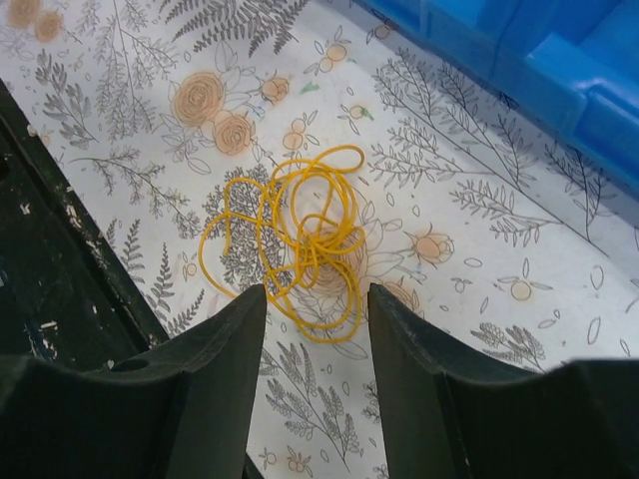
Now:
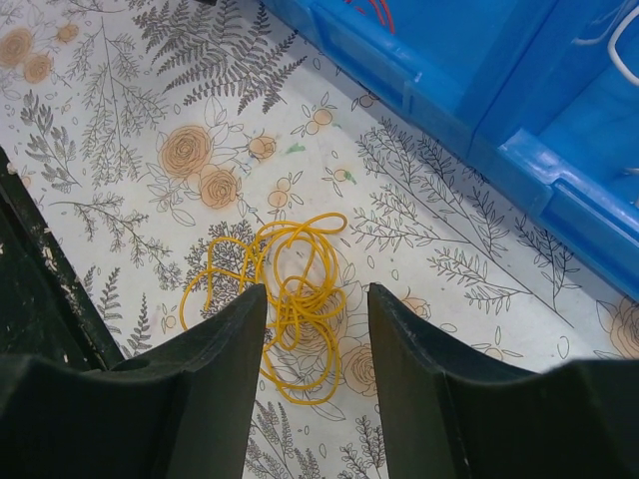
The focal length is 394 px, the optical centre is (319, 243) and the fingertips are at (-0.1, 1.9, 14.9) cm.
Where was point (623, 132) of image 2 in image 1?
out of view
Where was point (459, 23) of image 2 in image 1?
out of view
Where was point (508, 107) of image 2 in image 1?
[537, 6]
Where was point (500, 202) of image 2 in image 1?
[528, 128]
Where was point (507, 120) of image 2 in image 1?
[536, 23]
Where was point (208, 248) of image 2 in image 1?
[224, 195]
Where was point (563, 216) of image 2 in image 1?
[599, 132]
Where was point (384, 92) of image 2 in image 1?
[400, 15]
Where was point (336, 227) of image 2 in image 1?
[353, 166]
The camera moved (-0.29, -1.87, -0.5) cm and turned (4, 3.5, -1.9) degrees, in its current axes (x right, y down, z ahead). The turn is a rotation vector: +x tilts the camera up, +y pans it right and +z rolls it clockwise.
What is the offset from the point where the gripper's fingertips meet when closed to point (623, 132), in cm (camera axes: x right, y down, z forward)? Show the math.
Match in image 1: out of view, so can't triangulate
Depth by eye ≈ 20.5 cm
Right of the camera ≈ 16.1 cm
Down from the camera ≈ -5.9 cm
From the fingertips = (right, down, depth) − fingertips = (16.1, -5.9, 20.5) − (-0.1, 1.9, 14.9) = (16.2, -7.8, 5.6) cm
Between the fingers? no
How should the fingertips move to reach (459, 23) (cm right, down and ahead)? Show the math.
Match in image 1: out of view, so can't triangulate
Depth by eye ≈ 24.4 cm
Right of the camera ≈ 8.8 cm
Down from the camera ≈ -13.9 cm
From the fingertips = (right, down, depth) − fingertips = (8.8, -13.9, 24.4) − (-0.1, 1.9, 14.9) = (8.9, -15.8, 9.5) cm
Between the fingers? no
